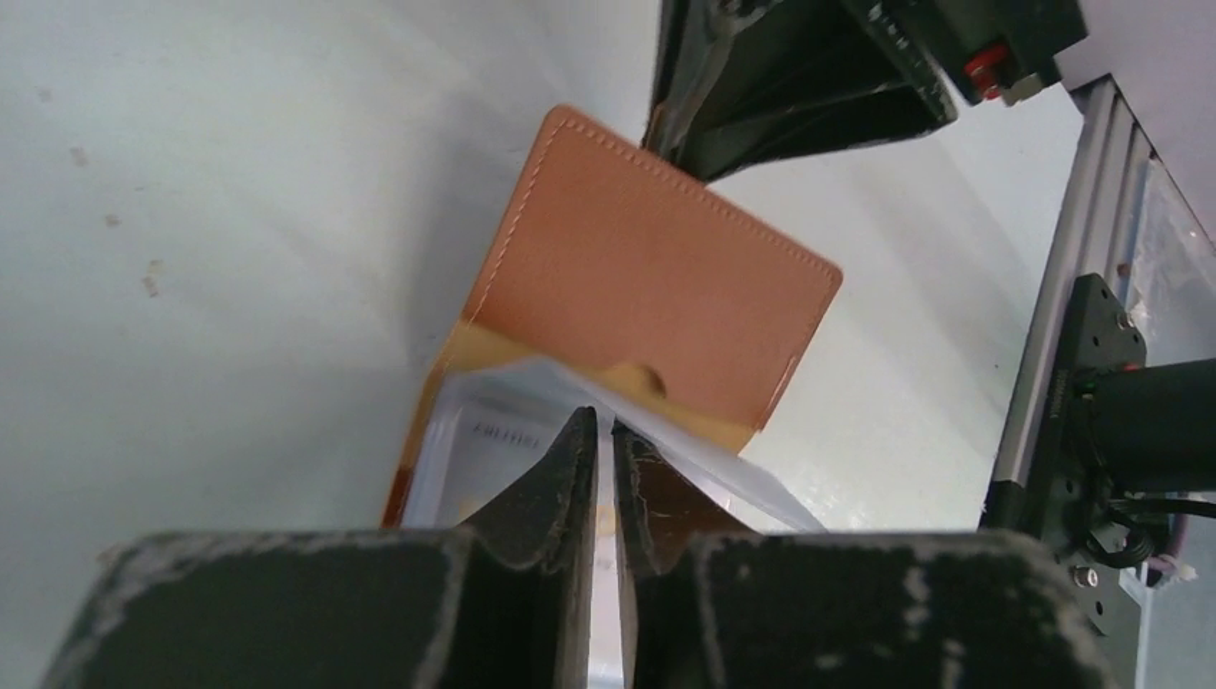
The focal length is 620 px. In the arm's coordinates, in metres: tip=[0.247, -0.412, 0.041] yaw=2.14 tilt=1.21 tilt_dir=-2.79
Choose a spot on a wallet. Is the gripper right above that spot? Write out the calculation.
Wallet: at (640, 283)
Where the gripper would land: (547, 435)
Gap right in the image ≈ 0.011 m
Gap up in the image ≈ 0.037 m
Image right, in the arm's axes = (cos(yaw), sin(yaw)) = (cos(2.14), sin(2.14)) = (-0.539, 0.842)
Image up, in the arm's axes = (-sin(yaw), cos(yaw)) = (-0.842, -0.539)
Move = gap right × image right + gap up × image up = 0.011 × (-0.539, 0.842) + 0.037 × (-0.842, -0.539) = (-0.037, -0.011) m
Target = tip + move = (0.247, -0.412) + (-0.037, -0.011) = (0.210, -0.423) m
Length of the move = √((-0.037)² + (-0.011)²) = 0.039 m
Lined up (within 0.02 m)? 0.039 ≥ 0.02, so no
